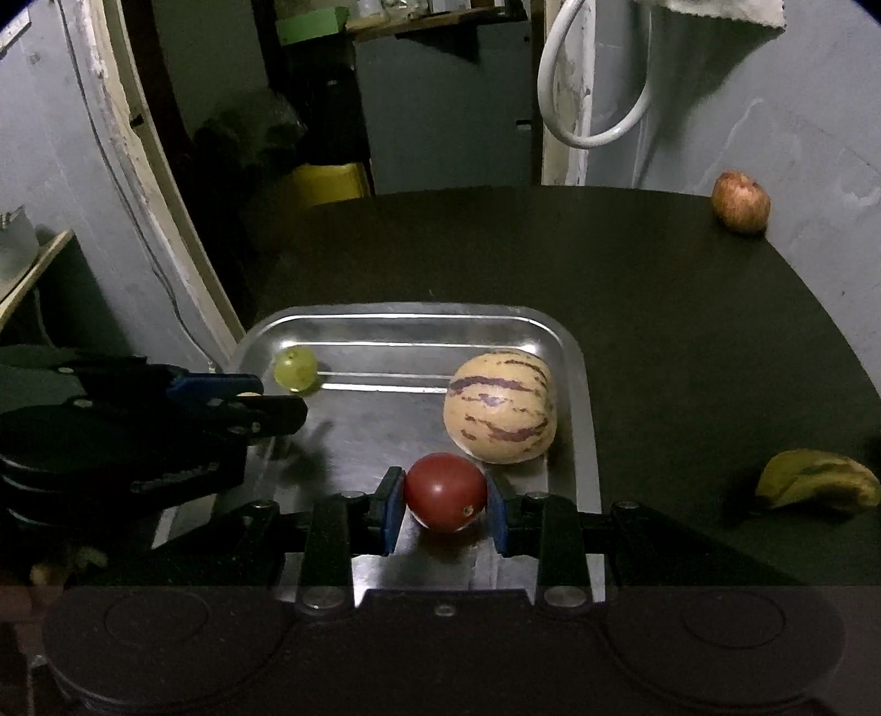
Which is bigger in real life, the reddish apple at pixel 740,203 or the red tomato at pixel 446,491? the reddish apple
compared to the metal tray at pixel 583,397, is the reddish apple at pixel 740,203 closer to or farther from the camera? farther
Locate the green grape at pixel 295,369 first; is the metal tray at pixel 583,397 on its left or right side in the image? right
